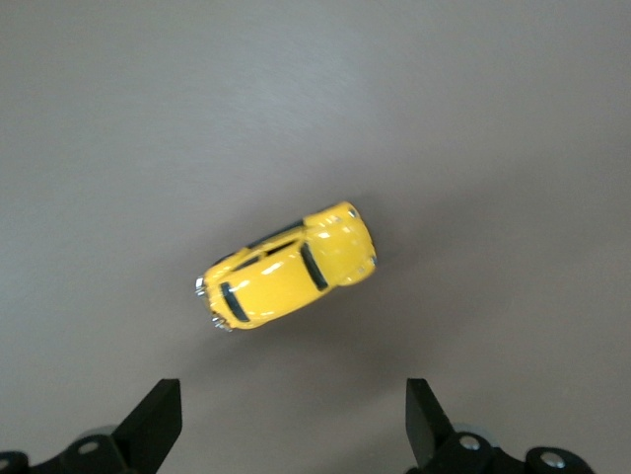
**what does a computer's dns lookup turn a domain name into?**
an ip address

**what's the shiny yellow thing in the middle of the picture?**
it's a small yellow toy car.

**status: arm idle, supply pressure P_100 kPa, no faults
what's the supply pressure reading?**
P_100 kPa

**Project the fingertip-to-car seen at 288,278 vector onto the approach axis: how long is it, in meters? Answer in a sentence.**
The axial distance from the jaws to the car seen at 288,278 is 0.053 m.

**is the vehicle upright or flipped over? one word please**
upright

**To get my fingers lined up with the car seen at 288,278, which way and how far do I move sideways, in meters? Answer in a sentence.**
The TCP must translate sideways to align with the car seen at 288,278, by 0.007 m left.

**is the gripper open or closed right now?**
it's open

